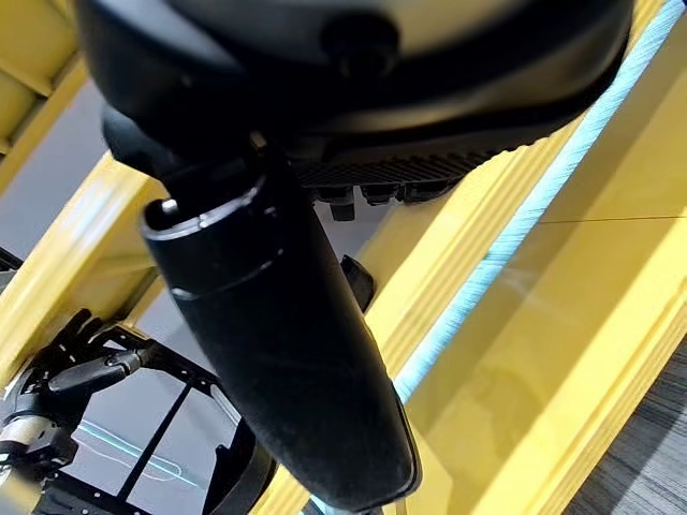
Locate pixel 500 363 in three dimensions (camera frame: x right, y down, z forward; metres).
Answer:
(0.340, 0.206, 0.690)

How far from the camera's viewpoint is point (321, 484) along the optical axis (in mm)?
74

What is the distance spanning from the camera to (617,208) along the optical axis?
678 mm

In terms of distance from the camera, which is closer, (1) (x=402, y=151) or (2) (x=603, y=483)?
(1) (x=402, y=151)

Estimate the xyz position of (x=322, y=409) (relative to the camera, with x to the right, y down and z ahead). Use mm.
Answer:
(-4, 29, 66)

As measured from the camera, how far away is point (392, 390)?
0.261 feet

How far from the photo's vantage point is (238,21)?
0.04 meters

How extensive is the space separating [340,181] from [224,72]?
0.03m

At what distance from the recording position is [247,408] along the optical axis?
67 millimetres

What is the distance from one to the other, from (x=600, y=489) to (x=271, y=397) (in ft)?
2.65

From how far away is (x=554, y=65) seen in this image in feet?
0.16

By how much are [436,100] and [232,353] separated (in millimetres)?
56

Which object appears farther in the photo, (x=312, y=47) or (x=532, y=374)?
(x=532, y=374)

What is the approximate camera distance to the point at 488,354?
0.73 meters

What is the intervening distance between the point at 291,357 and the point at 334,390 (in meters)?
0.01

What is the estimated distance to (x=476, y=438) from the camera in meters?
0.63

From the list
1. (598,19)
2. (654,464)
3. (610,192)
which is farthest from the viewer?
(610,192)

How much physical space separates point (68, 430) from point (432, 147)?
483 millimetres

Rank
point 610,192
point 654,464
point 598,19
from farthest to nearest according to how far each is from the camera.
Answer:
point 610,192 > point 654,464 > point 598,19

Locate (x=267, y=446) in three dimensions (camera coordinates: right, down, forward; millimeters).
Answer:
(-16, 40, 72)

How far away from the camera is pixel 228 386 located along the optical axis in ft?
0.22

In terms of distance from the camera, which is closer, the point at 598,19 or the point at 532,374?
the point at 598,19
